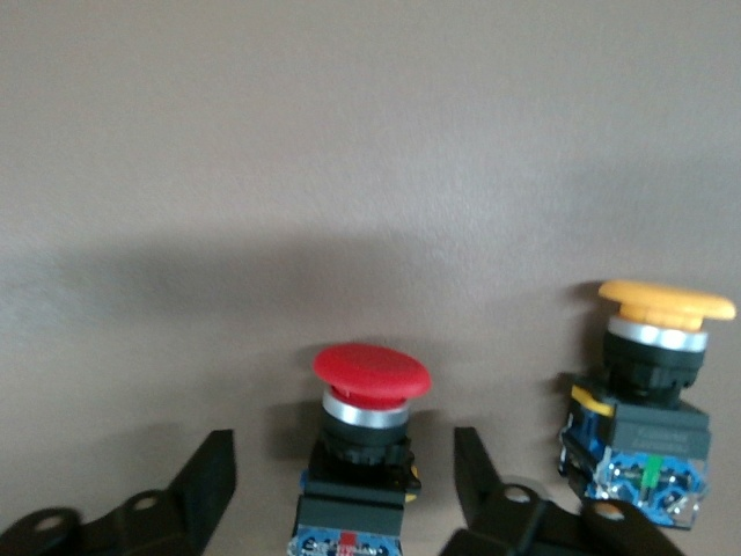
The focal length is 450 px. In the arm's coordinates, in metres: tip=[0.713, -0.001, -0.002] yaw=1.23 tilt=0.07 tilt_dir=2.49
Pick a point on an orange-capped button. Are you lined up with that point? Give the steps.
Orange-capped button: pixel (655, 388)
Spot straight below the gripper: (343, 442)
Offset right in the image ~ 0.099 m
Offset up in the image ~ 0.025 m
Image right, in the arm's axes = (cos(yaw), sin(yaw)) = (cos(1.23), sin(1.23)) = (0.334, 0.942)
Image up, in the arm's axes = (-sin(yaw), cos(yaw)) = (-0.942, 0.334)
Move = offset right * image right + offset up * image up = 0.099 * (0.334, 0.942) + 0.025 * (-0.942, 0.334) = (0.010, 0.102) m
New position = tip + move = (0.713, -0.001) + (0.010, 0.102) = (0.723, 0.101) m
Distance to move = sqrt(0.010**2 + 0.102**2) = 0.102 m
Lined up (within 0.02 m)? 0.102 >= 0.02, so no
